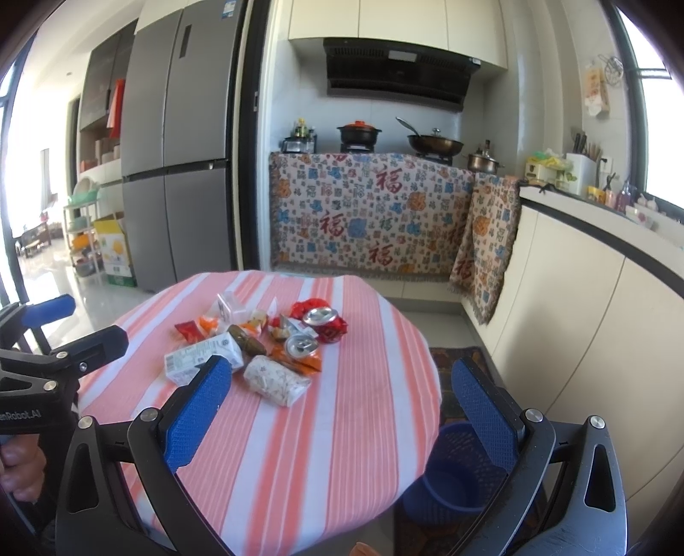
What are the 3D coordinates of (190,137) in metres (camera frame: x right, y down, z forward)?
(-0.746, -0.710, 1.016)

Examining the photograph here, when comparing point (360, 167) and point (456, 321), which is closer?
point (360, 167)

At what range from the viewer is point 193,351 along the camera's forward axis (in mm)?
324

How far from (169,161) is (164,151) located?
69 mm

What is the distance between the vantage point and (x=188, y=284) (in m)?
0.61

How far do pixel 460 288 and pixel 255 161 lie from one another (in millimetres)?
1130

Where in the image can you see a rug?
(446, 382)

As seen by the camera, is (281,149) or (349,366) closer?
(349,366)

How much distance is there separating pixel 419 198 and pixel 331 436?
1063mm

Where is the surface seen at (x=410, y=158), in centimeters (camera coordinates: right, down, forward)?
(32.4, -56.3, 108.9)

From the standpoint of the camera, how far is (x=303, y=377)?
14.01 inches

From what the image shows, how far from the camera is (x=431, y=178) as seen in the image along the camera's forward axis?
107.1 cm

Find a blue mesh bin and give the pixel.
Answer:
(457, 475)

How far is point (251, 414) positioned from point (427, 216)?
3.595 ft

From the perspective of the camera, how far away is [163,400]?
297 mm

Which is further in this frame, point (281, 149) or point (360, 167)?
point (281, 149)

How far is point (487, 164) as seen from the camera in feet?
3.42

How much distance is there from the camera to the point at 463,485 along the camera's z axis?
0.52 m

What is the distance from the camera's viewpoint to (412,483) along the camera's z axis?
9.36 inches
